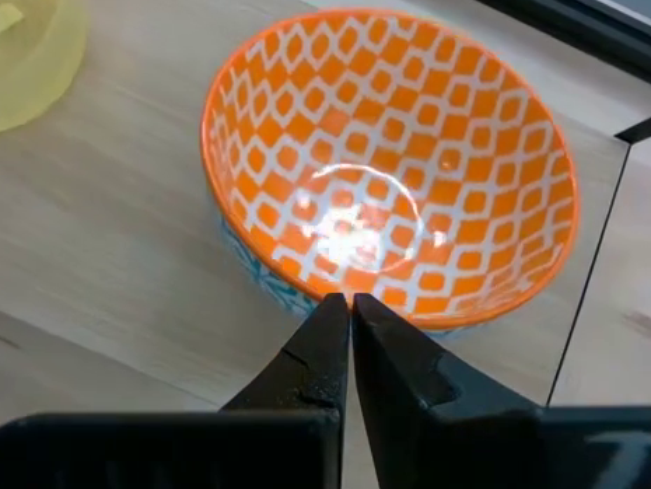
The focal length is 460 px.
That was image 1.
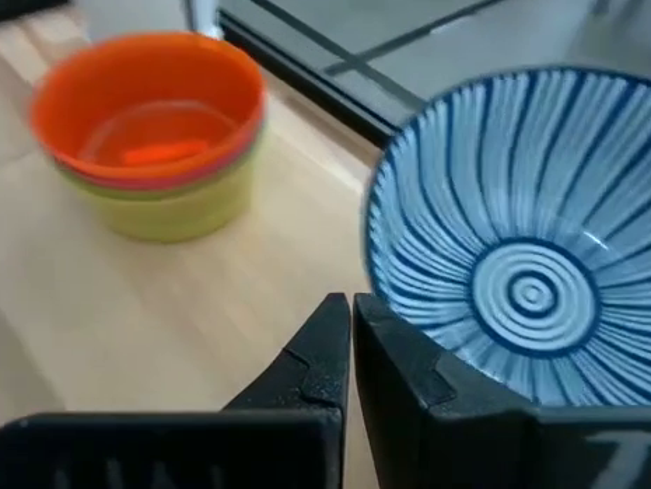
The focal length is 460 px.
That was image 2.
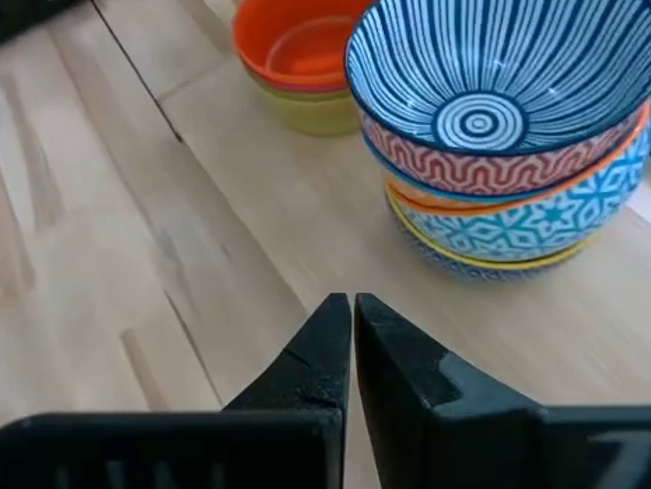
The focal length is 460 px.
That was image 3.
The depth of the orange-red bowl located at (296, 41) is thirty-four centimetres.
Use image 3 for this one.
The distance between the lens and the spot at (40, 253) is thirty-eight centimetres.
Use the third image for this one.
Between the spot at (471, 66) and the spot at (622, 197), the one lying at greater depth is the spot at (471, 66).
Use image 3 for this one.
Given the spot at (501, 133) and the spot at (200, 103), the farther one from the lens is the spot at (200, 103).
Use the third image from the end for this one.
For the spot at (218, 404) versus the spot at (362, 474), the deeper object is the spot at (362, 474).
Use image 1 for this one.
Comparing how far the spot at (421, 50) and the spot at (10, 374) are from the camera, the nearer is the spot at (421, 50).
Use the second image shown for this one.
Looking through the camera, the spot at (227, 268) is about twenty-five centimetres away.
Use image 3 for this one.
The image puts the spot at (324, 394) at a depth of six centimetres.
